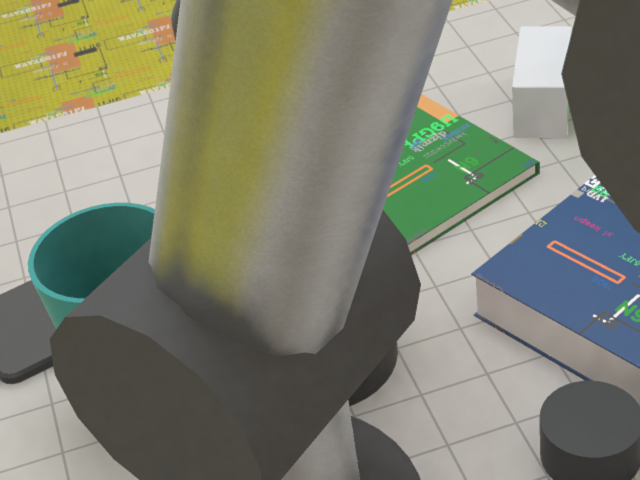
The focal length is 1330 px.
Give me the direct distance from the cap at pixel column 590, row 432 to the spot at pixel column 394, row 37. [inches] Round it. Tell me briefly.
About 13 inches, straight-line.
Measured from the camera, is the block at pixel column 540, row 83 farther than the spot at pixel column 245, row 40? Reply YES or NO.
YES
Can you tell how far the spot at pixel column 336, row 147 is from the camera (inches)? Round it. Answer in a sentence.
It's about 16 inches away.
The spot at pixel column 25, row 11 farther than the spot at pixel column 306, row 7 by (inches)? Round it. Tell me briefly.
Roughly 104 inches.
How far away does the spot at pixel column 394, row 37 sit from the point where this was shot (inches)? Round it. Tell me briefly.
Close to 15 inches.
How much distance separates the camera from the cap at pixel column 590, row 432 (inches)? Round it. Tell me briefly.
Roughly 26 inches from the viewpoint.
